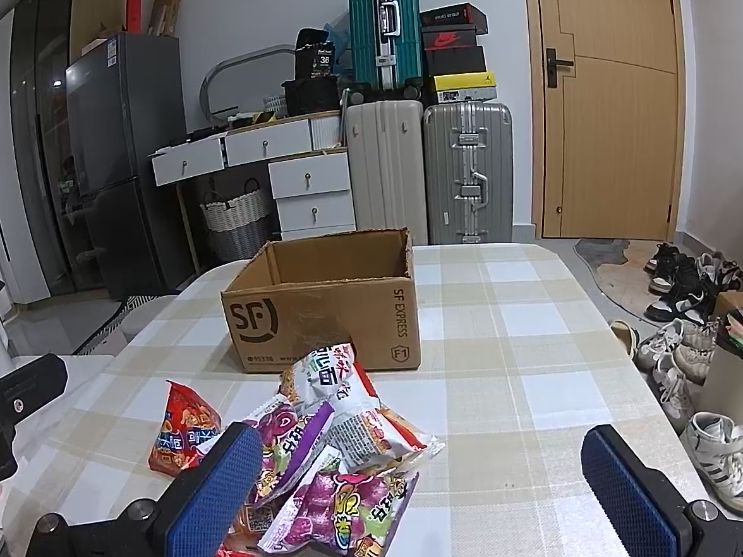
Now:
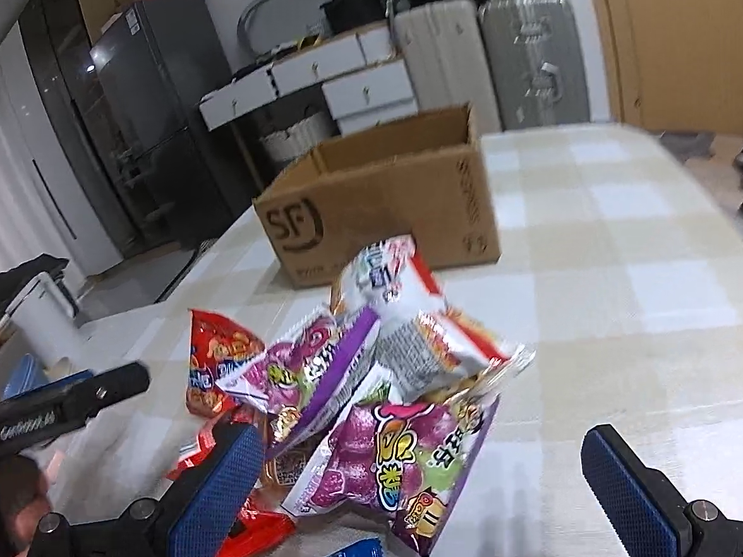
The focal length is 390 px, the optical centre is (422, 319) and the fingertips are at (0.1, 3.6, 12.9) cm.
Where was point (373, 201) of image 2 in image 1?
[322, 310]
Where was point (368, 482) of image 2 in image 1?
[329, 527]
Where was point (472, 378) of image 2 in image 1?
[398, 459]
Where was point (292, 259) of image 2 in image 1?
[246, 347]
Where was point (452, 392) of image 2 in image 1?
[382, 469]
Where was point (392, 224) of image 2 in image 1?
[335, 330]
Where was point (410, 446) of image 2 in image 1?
[355, 505]
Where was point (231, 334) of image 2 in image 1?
[198, 406]
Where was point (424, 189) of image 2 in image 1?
[365, 306]
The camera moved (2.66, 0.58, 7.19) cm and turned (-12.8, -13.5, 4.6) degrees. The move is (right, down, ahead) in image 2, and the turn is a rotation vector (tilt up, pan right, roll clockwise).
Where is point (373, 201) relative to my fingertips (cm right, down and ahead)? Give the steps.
Match in image 1: (322, 310)
Lens distortion: small
With the camera's turn undone = (322, 310) rotated by (12.8, 13.5, -4.6) degrees = (411, 227)
Disparity in x = 411 - 373 = 38 px
Pixels from centre = 411 - 422 = -11 px
Depth = (focal length * move right - pixels from centre * move ahead) / disparity = (390 * 2.66 - (-11) * 7.19) / 38 = (1037.4 - (-79.09)) / 38 = 1116.49 / 38 = 29.4 cm
Right of the camera ≈ -3.9 cm
Down from the camera ≈ -9.3 cm
From the fingertips = (right, down, depth) - fingertips = (-3.9, -9.3, 29.4) - (0.1, 3.6, 12.9) = (-4.0, -12.9, 16.5) cm
Would the fingertips close on that exact spot? no
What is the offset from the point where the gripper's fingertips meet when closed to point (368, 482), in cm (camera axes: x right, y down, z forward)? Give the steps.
Match in image 1: (329, 527)
Lens distortion: too large to triangulate
Depth ≈ 15.2 cm
Right of the camera ≈ -2.3 cm
Down from the camera ≈ 6.9 cm
From the fingertips = (right, down, depth) - fingertips = (-2.3, 6.9, 15.2) - (0.1, 3.6, 12.9) = (-2.4, 3.3, 2.3) cm
Would the fingertips close on that exact spot? no
